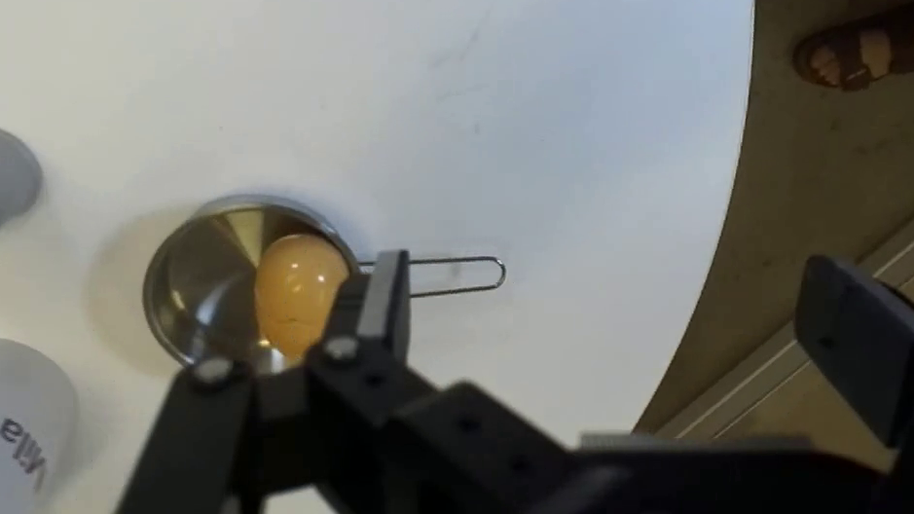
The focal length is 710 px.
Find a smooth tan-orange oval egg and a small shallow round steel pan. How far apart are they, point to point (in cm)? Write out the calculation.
Smooth tan-orange oval egg: at (294, 289), depth ~ 31.3 cm
Small shallow round steel pan: at (209, 284), depth ~ 33.8 cm
Gap across the image ~ 4.6 cm
Depth gap = 33.8 - 31.3 = 2.5 cm
Total distance = sqrt(gap across the image**2 + depth gap**2) = sqrt(4.6**2 + 2.5**2) = 5.2 cm
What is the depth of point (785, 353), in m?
1.296
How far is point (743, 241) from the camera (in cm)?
127.2
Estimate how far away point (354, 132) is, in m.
0.325
